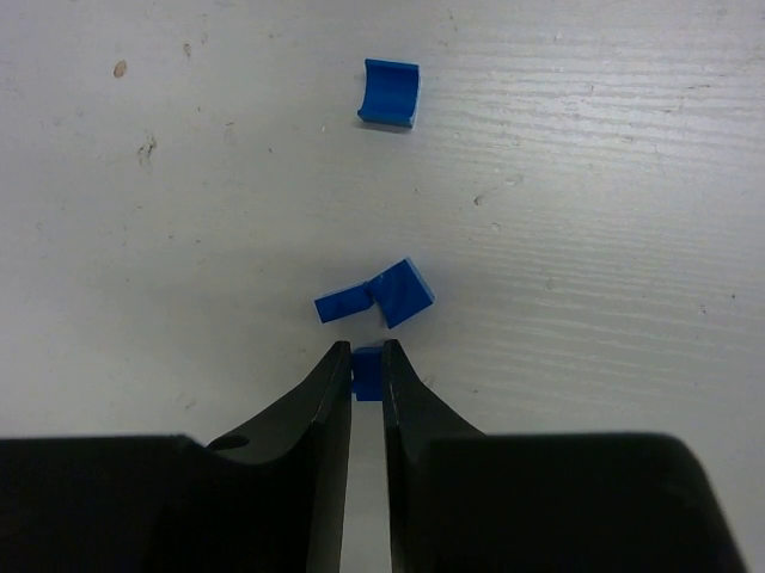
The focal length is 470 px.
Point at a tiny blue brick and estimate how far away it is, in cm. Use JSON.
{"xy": [366, 369], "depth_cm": 15.2}
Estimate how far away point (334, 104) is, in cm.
14.5
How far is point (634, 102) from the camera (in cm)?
13.4
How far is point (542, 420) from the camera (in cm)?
15.1
